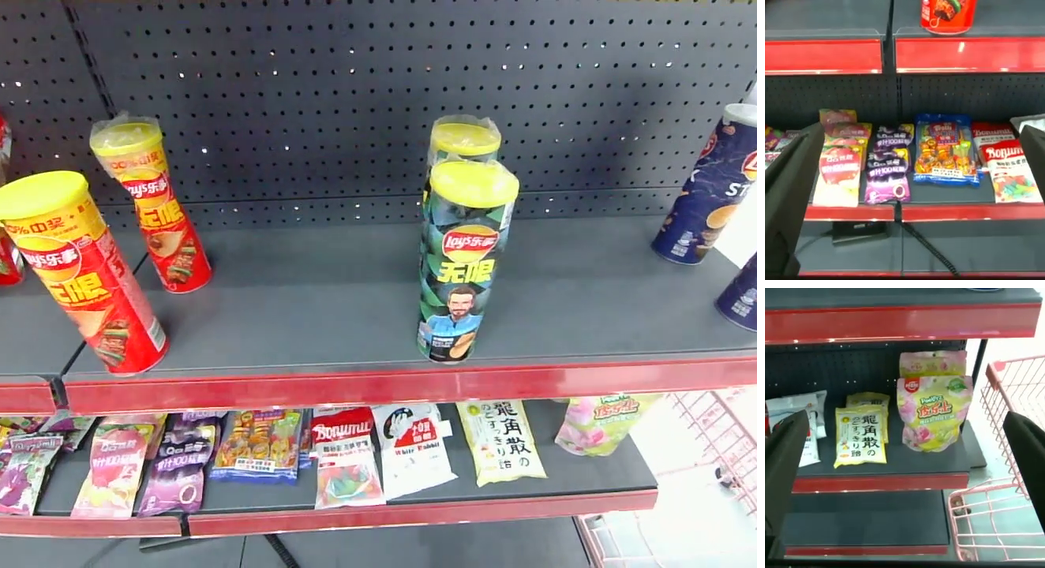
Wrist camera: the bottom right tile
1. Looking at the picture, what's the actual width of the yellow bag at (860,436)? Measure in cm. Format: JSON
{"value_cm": 11.9}
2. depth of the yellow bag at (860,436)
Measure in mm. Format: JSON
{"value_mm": 677}
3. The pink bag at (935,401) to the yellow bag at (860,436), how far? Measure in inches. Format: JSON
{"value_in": 8.6}
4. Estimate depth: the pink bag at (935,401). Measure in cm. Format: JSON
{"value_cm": 58.6}
